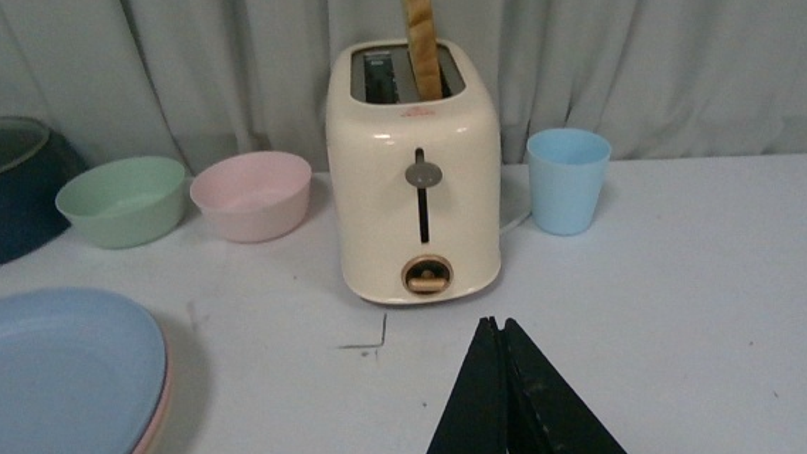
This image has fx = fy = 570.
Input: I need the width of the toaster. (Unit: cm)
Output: approximately 12.6cm
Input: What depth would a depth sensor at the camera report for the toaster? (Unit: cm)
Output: approximately 38.5cm
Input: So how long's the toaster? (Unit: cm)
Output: approximately 18.3cm
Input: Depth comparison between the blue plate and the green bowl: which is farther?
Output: the green bowl
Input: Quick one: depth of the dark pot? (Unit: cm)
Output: approximately 51.8cm
